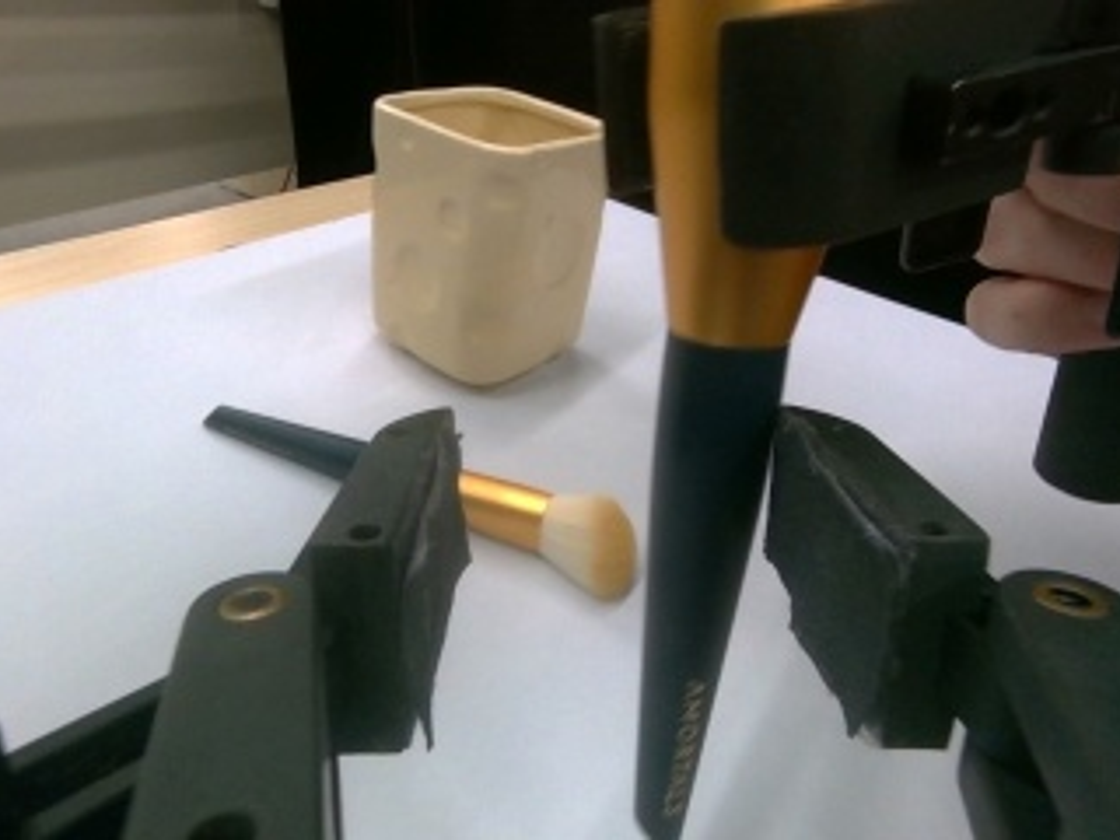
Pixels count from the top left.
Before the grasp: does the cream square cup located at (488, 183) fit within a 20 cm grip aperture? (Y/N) Y
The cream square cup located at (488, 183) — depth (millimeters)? 278
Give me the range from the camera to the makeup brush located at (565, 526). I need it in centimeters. 24.3
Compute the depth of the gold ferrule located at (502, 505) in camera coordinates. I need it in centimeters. 25.3
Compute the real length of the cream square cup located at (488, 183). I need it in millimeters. 134
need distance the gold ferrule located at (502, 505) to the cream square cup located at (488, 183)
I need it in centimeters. 11.8
